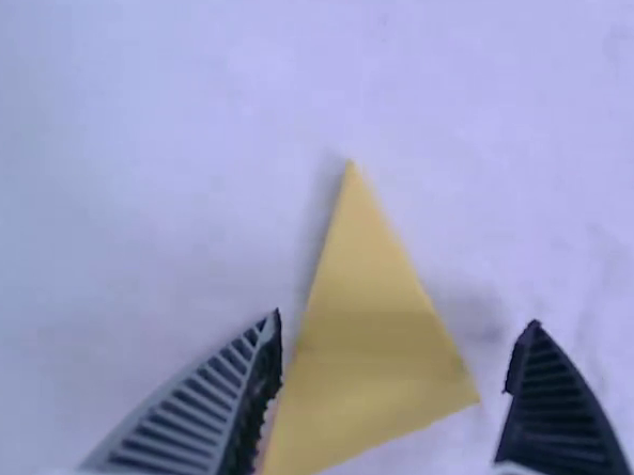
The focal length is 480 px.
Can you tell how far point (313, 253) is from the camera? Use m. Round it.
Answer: About 0.12 meters.
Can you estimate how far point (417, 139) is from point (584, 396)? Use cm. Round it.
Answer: Roughly 6 centimeters.
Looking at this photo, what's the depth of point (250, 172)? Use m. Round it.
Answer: It's about 0.12 meters away.
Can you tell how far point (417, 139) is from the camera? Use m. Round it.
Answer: Point (417, 139) sits about 0.11 meters away.
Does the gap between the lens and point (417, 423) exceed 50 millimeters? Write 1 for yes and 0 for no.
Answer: 1
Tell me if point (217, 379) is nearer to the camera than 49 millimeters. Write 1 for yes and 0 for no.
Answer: 0
